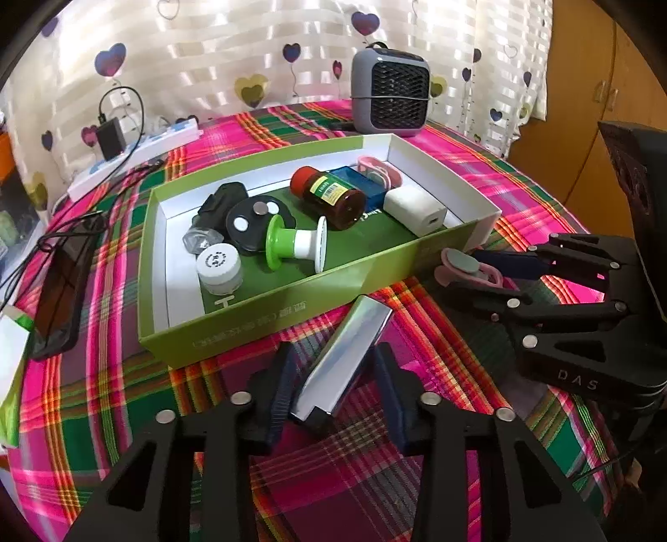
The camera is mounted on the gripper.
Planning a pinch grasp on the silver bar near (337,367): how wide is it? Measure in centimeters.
roughly 2.1 centimetres

